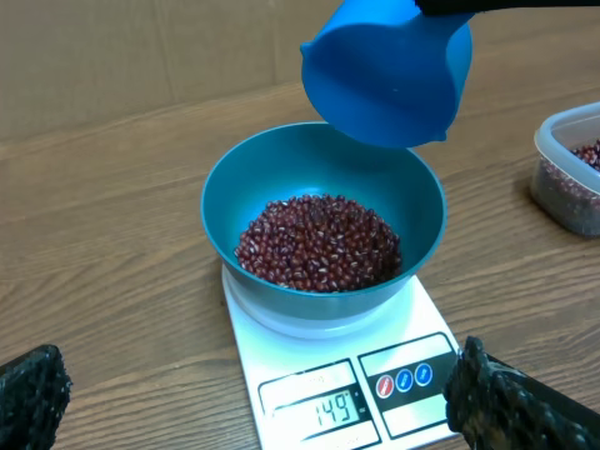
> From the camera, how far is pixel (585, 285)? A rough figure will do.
Around 14 inches.
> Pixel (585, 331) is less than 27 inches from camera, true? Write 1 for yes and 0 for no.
1
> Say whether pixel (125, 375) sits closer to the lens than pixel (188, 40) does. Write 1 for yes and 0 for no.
1
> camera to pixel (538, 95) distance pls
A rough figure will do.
Around 22 inches.
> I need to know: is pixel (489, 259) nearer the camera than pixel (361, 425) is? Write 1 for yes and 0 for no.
0
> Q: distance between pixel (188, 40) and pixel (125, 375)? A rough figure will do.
Around 16 inches.
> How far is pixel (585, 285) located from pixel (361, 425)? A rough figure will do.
Around 9 inches.
